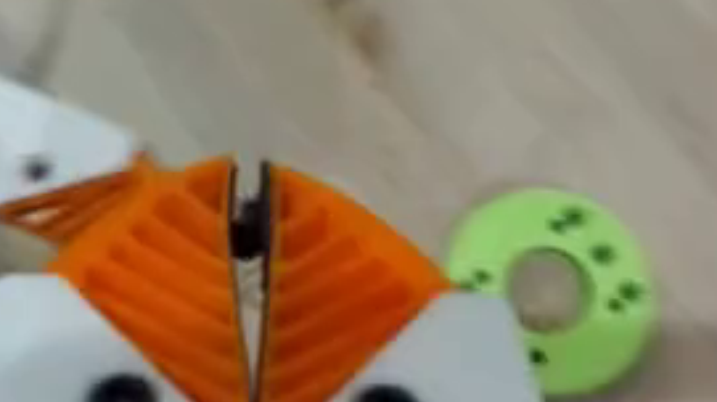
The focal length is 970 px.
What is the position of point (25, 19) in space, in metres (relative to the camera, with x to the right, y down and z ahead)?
(-0.172, -0.094, 0.480)

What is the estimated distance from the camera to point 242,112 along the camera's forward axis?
47.1 cm

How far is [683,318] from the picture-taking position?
1.492 ft

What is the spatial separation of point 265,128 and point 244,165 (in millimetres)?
21

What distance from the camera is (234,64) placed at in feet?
1.556

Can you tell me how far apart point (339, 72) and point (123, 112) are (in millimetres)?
110

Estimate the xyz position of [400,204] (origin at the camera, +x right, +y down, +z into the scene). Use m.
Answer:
(0.019, 0.002, 0.464)

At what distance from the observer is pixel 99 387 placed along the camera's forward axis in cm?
14.1

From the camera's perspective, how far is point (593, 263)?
44.0cm

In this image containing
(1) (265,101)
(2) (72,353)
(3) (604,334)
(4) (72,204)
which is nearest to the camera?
(2) (72,353)

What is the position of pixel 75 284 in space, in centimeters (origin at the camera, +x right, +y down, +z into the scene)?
(-4.8, 1.4, 15.9)

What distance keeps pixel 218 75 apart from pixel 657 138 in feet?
0.684

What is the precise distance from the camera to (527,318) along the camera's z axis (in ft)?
1.485

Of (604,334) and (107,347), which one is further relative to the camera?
(604,334)

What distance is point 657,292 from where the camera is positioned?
0.456 meters

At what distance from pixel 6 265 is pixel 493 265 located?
0.234 m

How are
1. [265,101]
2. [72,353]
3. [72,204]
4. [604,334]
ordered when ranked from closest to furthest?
[72,353] → [72,204] → [604,334] → [265,101]

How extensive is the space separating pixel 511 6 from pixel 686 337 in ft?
0.559

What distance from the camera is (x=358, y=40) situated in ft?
1.554

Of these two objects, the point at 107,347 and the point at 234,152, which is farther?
the point at 234,152

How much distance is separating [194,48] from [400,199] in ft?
0.416

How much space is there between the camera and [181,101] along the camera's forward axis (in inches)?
18.60

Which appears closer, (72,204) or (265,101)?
(72,204)
